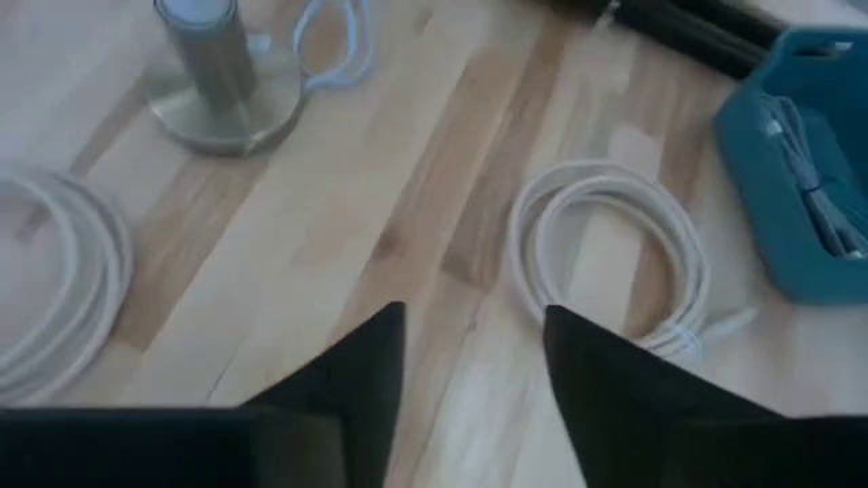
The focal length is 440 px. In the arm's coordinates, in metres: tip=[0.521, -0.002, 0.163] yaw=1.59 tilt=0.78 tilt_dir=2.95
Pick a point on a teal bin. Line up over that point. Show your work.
Teal bin: pixel (811, 72)
Going straight down, the gripper lands at: (395, 383)
Offset right in the picture ≈ 0.320 m
Offset up in the picture ≈ 0.243 m
Picture right, in the arm's axes = (cos(yaw), sin(yaw)) = (cos(1.59), sin(1.59)) = (-0.019, 1.000)
Picture up, in the arm's axes = (-sin(yaw), cos(yaw)) = (-1.000, -0.019)
Move = offset right × picture right + offset up × picture up = 0.320 × (-0.019, 1.000) + 0.243 × (-1.000, -0.019) = (-0.249, 0.315) m
Target = tip + move = (0.521, -0.002) + (-0.249, 0.315) = (0.272, 0.313) m
Distance to move = √((-0.249)² + 0.315²) = 0.402 m
Already lined up (within 0.02 m)? 0.402 ≥ 0.02, so no
